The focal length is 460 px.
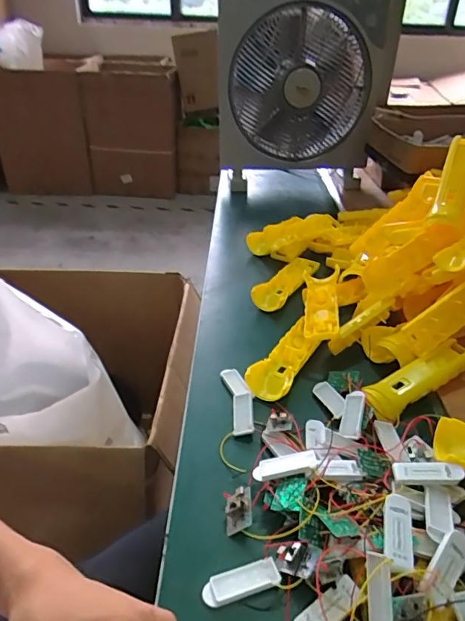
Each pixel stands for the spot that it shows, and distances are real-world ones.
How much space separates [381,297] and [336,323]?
0.09 m

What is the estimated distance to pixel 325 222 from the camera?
0.86 metres

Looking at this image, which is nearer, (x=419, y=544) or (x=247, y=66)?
(x=419, y=544)

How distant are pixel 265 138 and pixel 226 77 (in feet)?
0.54

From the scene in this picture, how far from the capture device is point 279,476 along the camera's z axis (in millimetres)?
408

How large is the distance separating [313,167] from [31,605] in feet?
3.62

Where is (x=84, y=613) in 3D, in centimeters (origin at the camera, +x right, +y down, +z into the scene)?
(-7.7, 15.8, 24.2)

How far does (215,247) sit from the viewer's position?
2.848 feet

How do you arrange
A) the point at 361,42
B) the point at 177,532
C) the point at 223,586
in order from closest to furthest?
the point at 223,586 → the point at 177,532 → the point at 361,42

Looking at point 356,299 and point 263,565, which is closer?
point 263,565

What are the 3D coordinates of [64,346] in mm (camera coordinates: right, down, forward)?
(-381, 81, 1051)

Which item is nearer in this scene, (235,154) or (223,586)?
(223,586)

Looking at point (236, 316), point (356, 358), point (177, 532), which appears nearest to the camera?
point (177, 532)

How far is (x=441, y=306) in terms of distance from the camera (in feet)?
1.77

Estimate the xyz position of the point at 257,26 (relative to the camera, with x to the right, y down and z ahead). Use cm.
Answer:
(5.6, -63.2, 101.8)

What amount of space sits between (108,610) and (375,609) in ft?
0.58

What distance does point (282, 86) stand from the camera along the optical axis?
41.65 inches

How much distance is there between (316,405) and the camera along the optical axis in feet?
1.69

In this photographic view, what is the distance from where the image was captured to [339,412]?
19.22 inches

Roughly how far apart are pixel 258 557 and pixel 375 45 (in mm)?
1056

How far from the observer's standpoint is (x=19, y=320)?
3.370 ft

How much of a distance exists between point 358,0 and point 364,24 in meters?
0.05

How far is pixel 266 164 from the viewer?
45.26 inches
